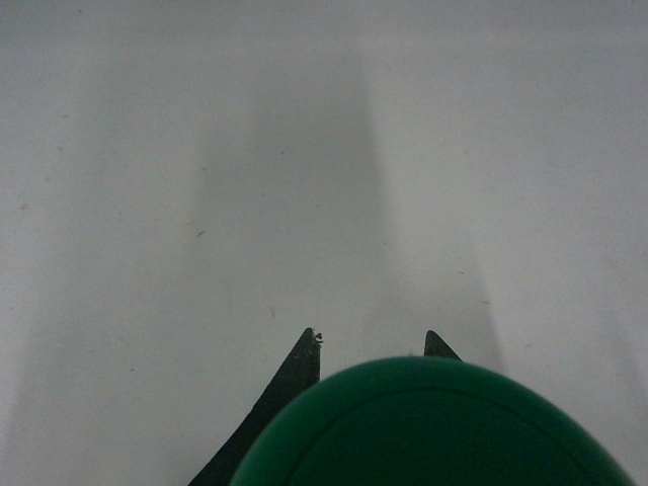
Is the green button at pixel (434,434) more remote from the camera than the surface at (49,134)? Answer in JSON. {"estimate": false}
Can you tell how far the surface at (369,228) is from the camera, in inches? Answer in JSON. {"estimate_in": 5.2}
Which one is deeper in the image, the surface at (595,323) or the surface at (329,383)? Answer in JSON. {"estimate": "surface at (595,323)"}
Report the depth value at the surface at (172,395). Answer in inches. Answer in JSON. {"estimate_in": 4.4}
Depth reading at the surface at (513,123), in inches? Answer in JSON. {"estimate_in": 6.0}
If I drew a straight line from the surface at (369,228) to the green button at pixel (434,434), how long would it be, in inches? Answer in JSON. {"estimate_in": 3.3}
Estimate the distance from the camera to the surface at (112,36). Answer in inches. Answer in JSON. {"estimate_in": 6.5}
